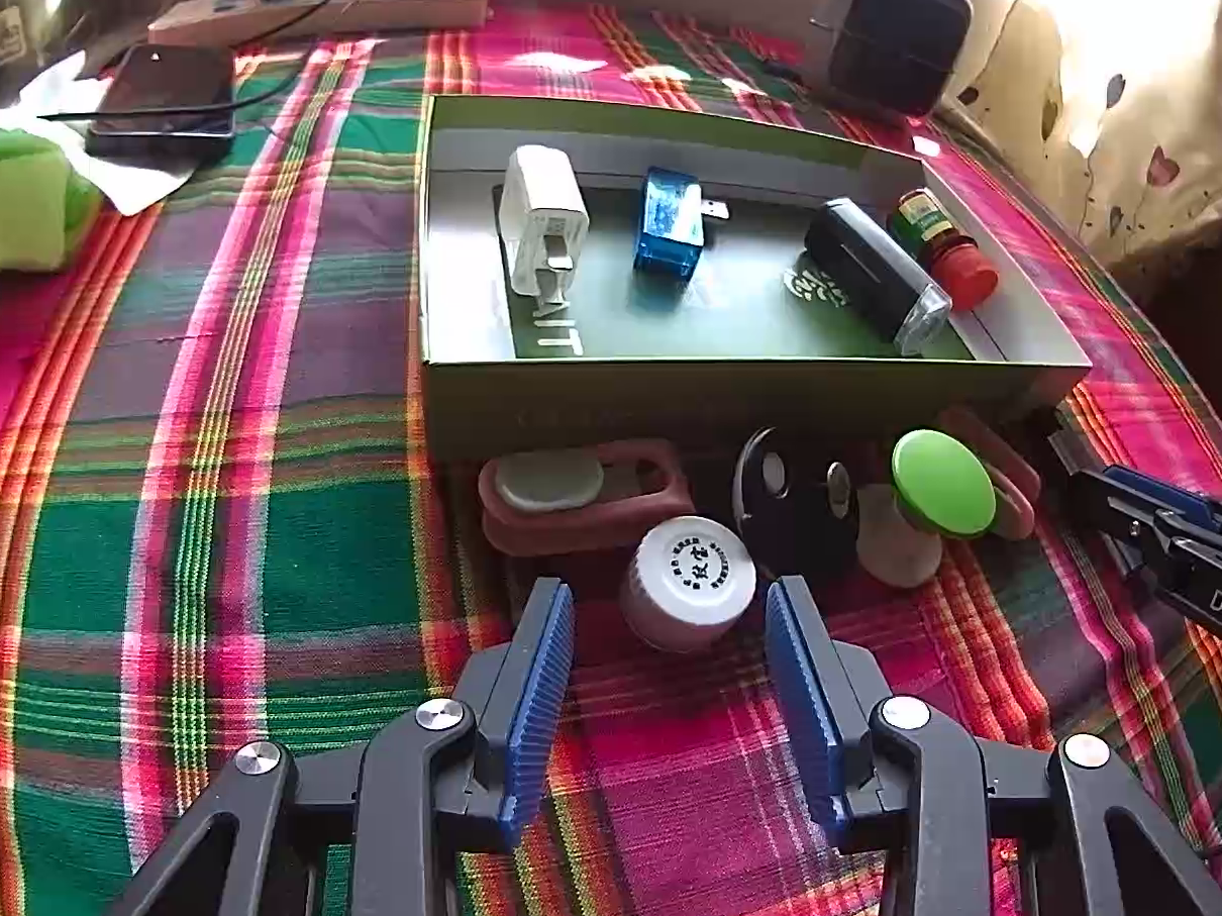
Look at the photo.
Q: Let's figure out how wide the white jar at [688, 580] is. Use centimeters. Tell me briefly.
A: For the white jar at [688, 580], the width is 2.6 centimeters.
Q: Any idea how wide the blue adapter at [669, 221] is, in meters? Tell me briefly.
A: Edge to edge, the blue adapter at [669, 221] spans 0.023 meters.
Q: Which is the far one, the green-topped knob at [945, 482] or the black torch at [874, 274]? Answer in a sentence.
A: Of the green-topped knob at [945, 482] and the black torch at [874, 274], the camera is farther from the black torch.
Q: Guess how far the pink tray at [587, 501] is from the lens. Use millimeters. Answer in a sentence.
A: In this image, the depth of the pink tray at [587, 501] is roughly 129 millimeters.
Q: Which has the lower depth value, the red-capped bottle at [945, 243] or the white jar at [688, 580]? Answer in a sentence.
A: Of the red-capped bottle at [945, 243] and the white jar at [688, 580], the lower depth value goes to the white jar.
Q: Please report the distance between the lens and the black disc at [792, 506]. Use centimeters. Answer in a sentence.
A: The range from the camera to the black disc at [792, 506] is 14.4 centimeters.
